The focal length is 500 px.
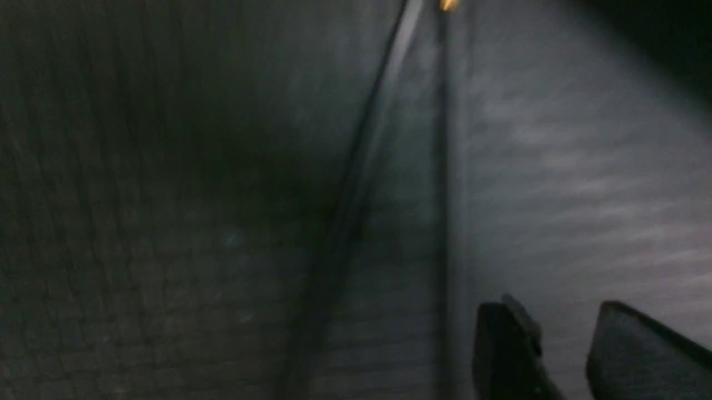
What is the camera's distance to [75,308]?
0.582 ft

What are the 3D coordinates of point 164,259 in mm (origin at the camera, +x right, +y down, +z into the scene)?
(-70, 18, 176)

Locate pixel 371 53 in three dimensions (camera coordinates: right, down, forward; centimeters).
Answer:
(0.2, -5.1, 16.5)

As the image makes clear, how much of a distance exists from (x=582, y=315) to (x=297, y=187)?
112 millimetres

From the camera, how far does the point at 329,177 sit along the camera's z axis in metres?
0.174

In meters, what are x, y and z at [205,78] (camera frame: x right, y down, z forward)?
(-0.053, -0.043, 0.167)

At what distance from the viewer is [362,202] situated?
17.5 cm

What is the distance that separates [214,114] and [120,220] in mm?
49

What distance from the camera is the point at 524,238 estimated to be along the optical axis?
17.7 centimetres

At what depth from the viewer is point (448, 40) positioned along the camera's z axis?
163 mm

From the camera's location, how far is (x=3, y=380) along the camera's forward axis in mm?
181

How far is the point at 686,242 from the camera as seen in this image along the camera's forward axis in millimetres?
180

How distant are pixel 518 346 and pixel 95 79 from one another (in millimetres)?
153

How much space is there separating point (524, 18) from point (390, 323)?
0.113 metres

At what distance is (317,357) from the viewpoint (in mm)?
184

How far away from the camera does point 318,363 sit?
18.4 centimetres

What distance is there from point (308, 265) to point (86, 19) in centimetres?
10.6

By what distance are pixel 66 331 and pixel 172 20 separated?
0.374 feet
